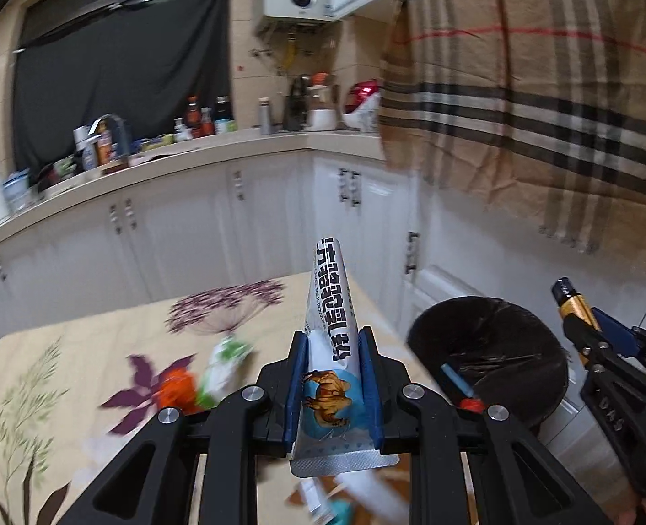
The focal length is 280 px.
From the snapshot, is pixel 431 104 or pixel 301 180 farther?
pixel 301 180

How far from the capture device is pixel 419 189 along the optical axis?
62.6 centimetres

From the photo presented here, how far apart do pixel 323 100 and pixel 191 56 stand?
853mm

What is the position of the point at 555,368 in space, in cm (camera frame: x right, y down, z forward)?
(35.5, 16.1, 29.7)

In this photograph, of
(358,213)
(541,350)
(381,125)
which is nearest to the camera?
(541,350)

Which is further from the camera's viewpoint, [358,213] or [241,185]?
[241,185]

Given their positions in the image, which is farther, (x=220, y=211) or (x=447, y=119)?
(x=220, y=211)

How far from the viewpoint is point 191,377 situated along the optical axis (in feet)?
0.728

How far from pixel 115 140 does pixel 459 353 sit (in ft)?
5.719

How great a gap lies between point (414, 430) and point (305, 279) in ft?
1.144

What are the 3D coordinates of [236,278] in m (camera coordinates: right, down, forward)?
(-0.381, 0.071, 1.200)

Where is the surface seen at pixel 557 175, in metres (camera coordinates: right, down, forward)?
(0.328, -0.126, 0.277)

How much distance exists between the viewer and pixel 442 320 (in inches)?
17.74

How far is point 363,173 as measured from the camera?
0.818 metres

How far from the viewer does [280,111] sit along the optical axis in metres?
1.446

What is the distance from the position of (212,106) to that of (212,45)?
0.398 metres

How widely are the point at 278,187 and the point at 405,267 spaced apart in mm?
638

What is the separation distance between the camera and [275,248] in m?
1.219

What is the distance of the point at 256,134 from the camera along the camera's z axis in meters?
1.425

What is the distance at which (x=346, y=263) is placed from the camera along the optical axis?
1074 millimetres

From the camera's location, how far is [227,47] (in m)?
1.193

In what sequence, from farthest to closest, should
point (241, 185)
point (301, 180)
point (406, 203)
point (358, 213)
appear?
point (301, 180) > point (241, 185) > point (358, 213) > point (406, 203)

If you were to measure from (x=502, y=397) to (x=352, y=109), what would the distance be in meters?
1.099
